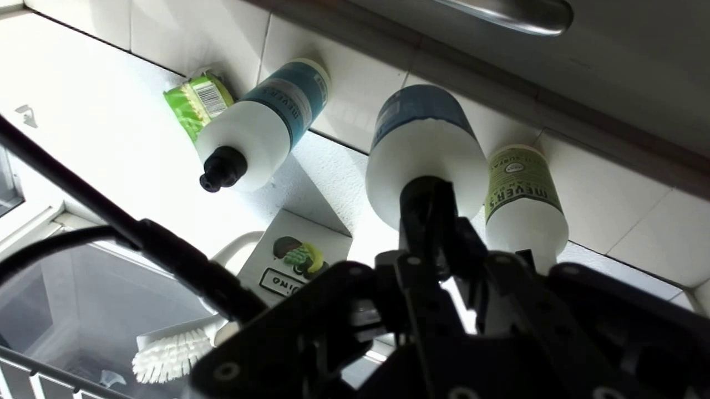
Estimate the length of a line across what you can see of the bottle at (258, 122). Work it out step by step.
True size: about 5.9 cm
Opposite edges: (240, 99), (286, 157)
Apparent size = sqrt((286 - 240)^2 + (157 - 99)^2) = 74 px
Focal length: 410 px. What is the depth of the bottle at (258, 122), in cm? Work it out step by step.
Depth = focal length * true size / apparent size = 410 * 5.9 / 74 = 32.7 cm
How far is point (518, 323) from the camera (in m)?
0.095
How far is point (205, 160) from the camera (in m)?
0.310
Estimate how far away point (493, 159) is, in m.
0.435
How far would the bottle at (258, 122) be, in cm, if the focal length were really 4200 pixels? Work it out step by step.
Depth = focal length * true size / apparent size = 4200 * 5.9 / 74 = 334.9 cm
